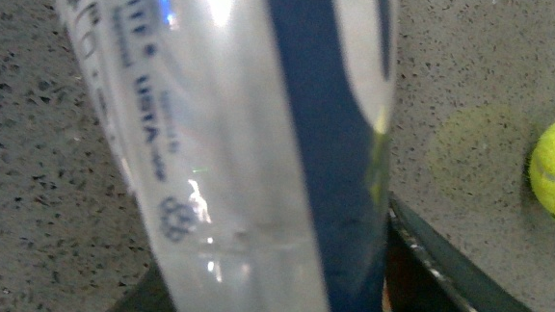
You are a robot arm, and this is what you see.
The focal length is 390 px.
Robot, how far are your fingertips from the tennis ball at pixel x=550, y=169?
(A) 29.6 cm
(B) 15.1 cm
B

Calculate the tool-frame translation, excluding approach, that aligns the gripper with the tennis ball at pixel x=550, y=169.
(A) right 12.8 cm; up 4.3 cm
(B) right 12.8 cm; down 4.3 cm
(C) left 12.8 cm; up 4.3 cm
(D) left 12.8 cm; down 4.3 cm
B

